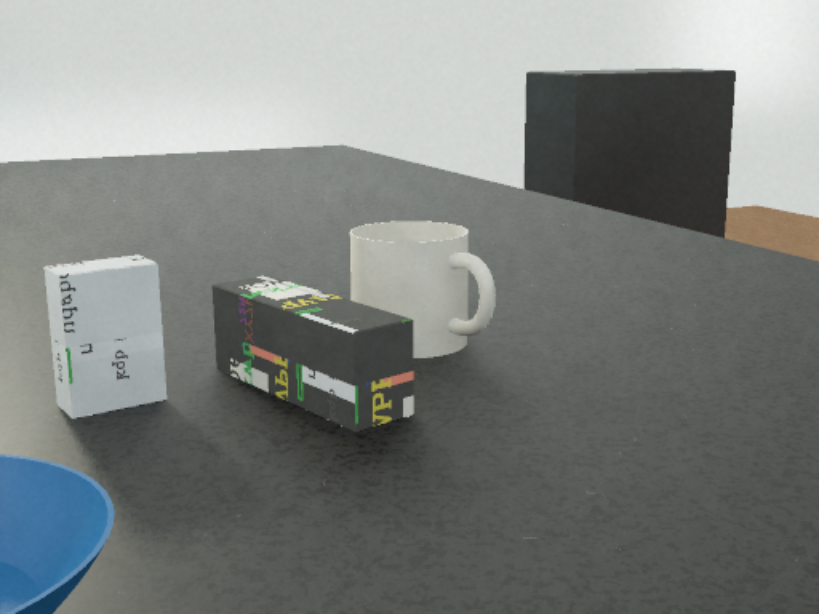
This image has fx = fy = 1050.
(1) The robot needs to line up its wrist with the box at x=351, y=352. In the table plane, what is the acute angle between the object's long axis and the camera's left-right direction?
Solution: 50 degrees
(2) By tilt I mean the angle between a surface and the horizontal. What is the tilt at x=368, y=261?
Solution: 90 degrees
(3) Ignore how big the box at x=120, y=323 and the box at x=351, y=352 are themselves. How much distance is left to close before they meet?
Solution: 4.8 centimetres
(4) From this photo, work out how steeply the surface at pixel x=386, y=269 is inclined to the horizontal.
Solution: 90 degrees
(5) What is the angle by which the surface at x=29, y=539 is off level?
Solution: 48 degrees
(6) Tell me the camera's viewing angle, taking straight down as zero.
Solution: 76 degrees
